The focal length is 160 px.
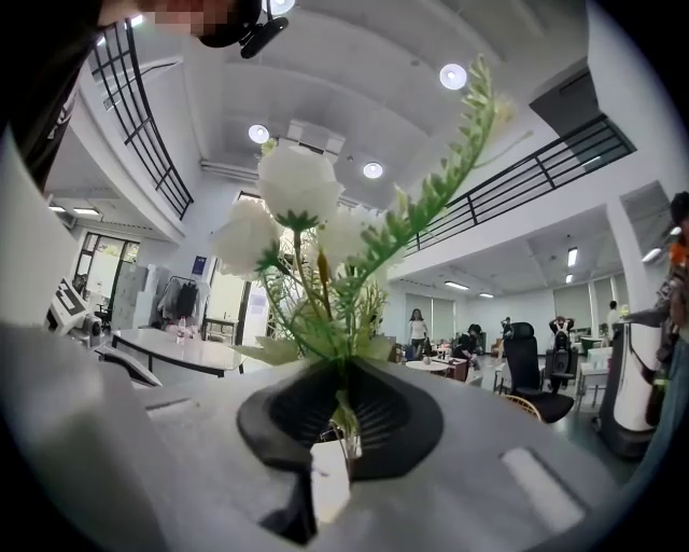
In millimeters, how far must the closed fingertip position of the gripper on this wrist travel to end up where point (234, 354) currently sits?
1632

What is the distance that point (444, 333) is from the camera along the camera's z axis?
5834 millimetres

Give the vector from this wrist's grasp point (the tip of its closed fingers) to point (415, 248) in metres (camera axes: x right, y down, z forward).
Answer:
(1.806, -0.756, 3.943)

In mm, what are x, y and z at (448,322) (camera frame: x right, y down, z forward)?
(4273, 1997, 6026)

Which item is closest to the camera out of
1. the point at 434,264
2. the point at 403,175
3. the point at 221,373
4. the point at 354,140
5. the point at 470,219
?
the point at 221,373

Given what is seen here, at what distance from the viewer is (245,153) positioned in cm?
383.5

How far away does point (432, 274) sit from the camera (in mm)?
4411

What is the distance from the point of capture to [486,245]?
2225mm

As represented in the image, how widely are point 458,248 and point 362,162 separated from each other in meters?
3.806

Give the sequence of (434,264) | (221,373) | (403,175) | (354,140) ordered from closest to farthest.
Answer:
(221,373), (434,264), (354,140), (403,175)

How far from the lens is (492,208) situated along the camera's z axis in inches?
87.79

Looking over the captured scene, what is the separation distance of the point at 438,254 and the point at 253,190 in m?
5.259

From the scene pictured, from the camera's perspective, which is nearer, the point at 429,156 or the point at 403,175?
the point at 429,156

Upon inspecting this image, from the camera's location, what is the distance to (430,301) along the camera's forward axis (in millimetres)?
5986

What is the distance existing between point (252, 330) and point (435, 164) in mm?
6411

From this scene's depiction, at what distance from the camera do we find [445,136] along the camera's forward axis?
2908mm

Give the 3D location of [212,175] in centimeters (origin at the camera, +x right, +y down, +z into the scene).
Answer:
(-404.4, -302.6, 361.5)

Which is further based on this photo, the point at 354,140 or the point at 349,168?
the point at 349,168

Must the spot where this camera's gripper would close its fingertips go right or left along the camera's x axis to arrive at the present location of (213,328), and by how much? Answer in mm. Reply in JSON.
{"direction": "left", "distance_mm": 3331}

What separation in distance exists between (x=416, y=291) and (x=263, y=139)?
651.3 cm

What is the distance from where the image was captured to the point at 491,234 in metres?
2.133

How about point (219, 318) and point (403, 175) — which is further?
point (403, 175)

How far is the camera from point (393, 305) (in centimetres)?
523.6

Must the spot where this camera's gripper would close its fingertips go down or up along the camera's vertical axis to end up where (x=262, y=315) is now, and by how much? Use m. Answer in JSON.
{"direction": "down", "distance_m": 1.033}

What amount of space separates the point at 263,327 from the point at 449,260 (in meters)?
4.762

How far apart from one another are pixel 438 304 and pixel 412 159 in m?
5.318

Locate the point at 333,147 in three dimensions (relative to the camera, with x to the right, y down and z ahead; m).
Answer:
(-0.339, -3.276, 3.521)
